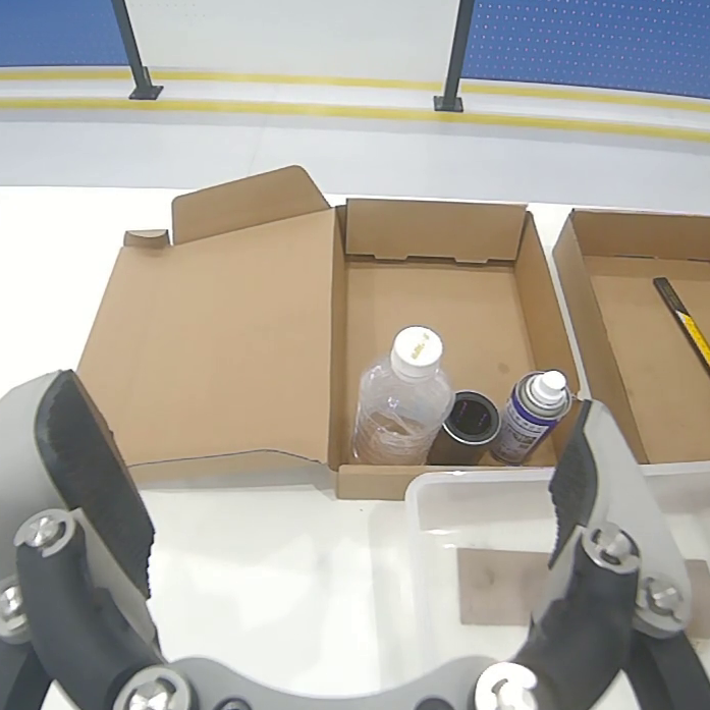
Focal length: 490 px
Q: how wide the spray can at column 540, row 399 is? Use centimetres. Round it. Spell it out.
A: Four centimetres
